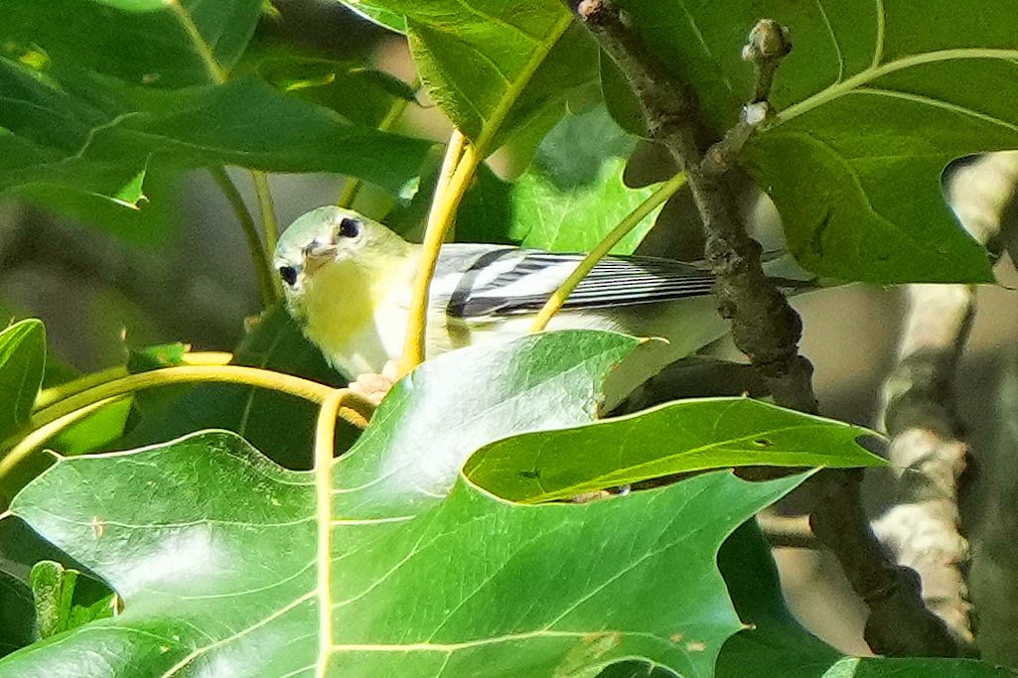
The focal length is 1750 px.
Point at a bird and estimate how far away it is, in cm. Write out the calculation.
Location: (473, 294)
Opposite edges: (280, 279), (714, 307)
Size in the image = sqrt((714 - 280)^2 + (307 - 279)^2) = 435 px
Real size ≈ 8.5 cm
Distance = focal length * real size / size in the image = 1750 * 8.5 / 435 = 34.2 cm
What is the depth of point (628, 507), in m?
0.208
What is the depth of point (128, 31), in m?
0.303
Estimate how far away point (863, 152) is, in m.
0.259
